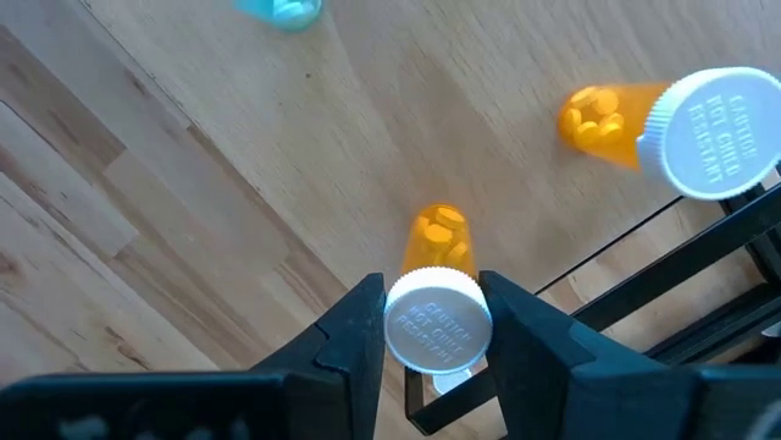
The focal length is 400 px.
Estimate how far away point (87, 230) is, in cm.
30.8
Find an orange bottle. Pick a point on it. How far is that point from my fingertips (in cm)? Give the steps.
Where the fingertips would meet: at (436, 288), depth ≈ 10.9 cm
Orange bottle: at (436, 242), depth ≈ 12.9 cm
Forward = object depth - fingertip depth = 12.9 - 10.9 = 2.0 cm
Right of the fingertips ≈ 0.2 cm
Down from the fingertips ≈ -1.1 cm
Straight-line distance = sqrt(forward^2 + right^2 + down^2) = sqrt(2.0^2 + 0.2^2 + (-1.1)^2) = 2.3 cm
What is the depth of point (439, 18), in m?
0.13
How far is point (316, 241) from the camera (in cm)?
15.3
